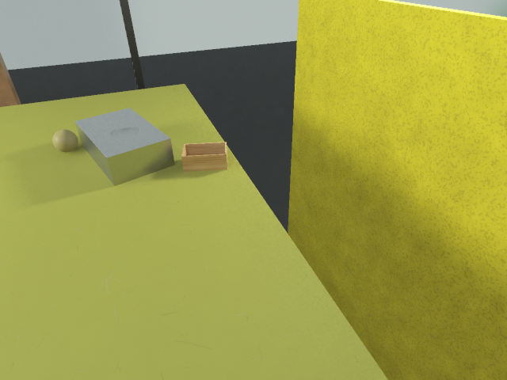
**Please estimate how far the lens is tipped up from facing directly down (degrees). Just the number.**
56

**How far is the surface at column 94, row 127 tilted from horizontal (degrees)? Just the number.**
0

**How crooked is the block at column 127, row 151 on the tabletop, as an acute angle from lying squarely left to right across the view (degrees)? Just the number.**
53

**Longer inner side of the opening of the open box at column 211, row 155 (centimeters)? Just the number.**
7

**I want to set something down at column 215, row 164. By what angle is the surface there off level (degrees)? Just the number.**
90

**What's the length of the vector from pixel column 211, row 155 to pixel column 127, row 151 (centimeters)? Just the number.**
13

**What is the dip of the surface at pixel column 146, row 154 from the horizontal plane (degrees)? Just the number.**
90

